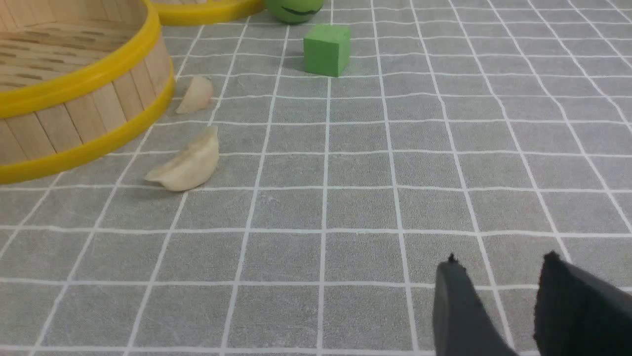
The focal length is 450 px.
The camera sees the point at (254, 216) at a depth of 30cm.
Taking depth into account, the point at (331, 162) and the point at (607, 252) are 19cm apart.
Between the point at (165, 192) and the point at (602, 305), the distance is 28cm.
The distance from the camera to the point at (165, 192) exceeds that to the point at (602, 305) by 23cm.
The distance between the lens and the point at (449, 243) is 28cm.
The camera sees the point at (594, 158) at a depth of 33cm.
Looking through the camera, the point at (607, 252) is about 27cm away.
